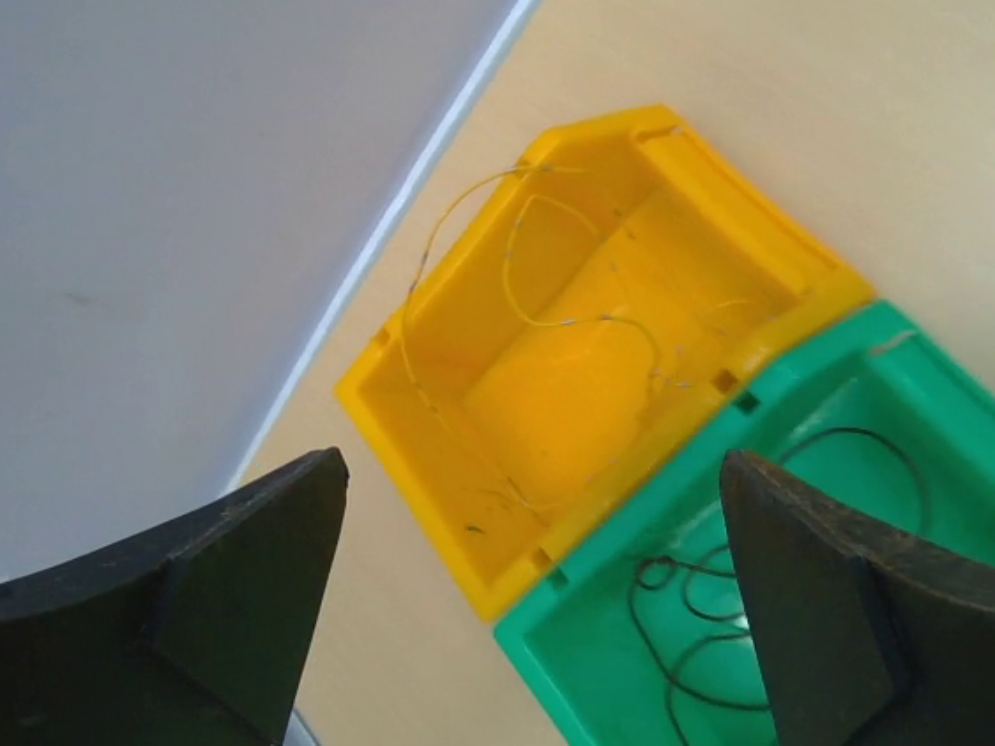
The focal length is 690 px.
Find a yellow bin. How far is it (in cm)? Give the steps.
Pixel: (423, 485)
Opposite edges: (395, 483), (747, 182)
Apparent span = √((747 - 395)² + (483 - 182)²) = 463 px
Actual span ≈ 17.8 cm
Depth = focal length · actual span / apparent span = 690 · 17.8 / 463 = 26.5 cm
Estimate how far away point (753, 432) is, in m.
0.219
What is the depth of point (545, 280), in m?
0.312
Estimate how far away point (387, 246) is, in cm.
38.4
